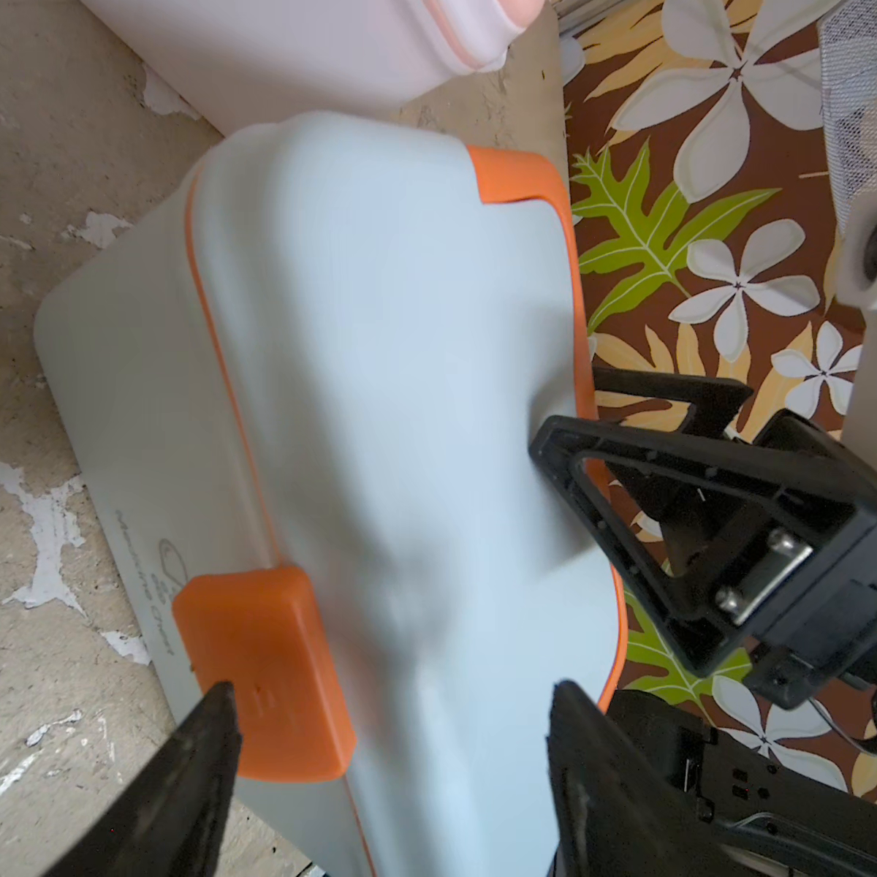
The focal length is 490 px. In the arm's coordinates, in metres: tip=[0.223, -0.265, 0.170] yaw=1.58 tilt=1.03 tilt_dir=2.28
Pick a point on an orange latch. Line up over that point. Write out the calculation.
Orange latch: at (262, 666)
Spot straight below the gripper: (299, 678)
Gap right in the picture ~ -0.003 m
Gap up in the picture ~ 0.002 m
Picture right, in the arm's axes = (cos(yaw), sin(yaw)) = (cos(1.58), sin(1.58)) = (-0.009, 1.000)
Picture up, in the arm's axes = (-sin(yaw), cos(yaw)) = (-1.000, -0.009)
Move = gap right * picture right + gap up * picture up = -0.003 * (-0.009, 1.000) + 0.002 * (-1.000, -0.009) = (-0.002, -0.003) m
Goal = tip + move = (0.223, -0.265) + (-0.002, -0.003) = (0.221, -0.268) m
Distance to move = sqrt((-0.002)**2 + (-0.003)**2) = 0.004 m
Already lined up (within 0.02 m)? 0.004 < 0.02, so yes
